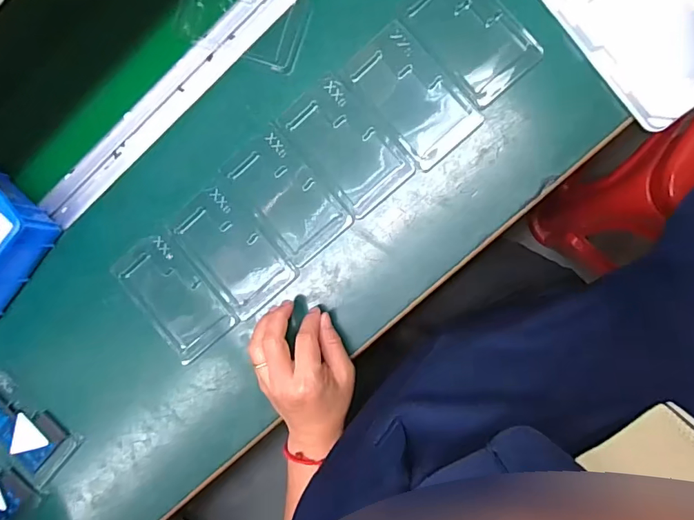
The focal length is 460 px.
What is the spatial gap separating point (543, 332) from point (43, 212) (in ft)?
1.62

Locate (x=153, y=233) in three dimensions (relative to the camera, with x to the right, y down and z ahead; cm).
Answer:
(-19.8, -2.7, 47.6)

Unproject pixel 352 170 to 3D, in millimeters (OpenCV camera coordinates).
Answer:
(5, -87, 452)

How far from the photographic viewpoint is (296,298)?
47.7cm

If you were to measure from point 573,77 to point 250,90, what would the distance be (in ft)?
1.00

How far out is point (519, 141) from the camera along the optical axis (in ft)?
1.41

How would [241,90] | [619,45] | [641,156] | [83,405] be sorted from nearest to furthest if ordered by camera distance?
[619,45] → [241,90] → [83,405] → [641,156]

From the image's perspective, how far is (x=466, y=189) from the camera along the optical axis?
44.0 centimetres

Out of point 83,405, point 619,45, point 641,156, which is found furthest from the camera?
point 641,156

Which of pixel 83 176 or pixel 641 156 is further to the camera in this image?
pixel 641 156

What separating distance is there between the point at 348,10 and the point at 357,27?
0.02 metres

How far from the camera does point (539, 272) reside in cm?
57.6

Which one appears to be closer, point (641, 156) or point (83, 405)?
point (83, 405)

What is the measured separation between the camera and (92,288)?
1.873 ft

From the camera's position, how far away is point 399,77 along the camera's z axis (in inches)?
17.33

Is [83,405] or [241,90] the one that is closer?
[241,90]

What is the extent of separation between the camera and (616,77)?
405 millimetres

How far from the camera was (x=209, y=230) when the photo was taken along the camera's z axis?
46.5 centimetres

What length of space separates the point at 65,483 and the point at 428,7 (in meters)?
0.68

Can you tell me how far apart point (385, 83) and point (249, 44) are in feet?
0.48

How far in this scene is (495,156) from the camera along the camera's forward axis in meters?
0.43

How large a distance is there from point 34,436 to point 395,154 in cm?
50.4

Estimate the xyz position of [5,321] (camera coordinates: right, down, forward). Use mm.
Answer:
(-373, 67, 506)
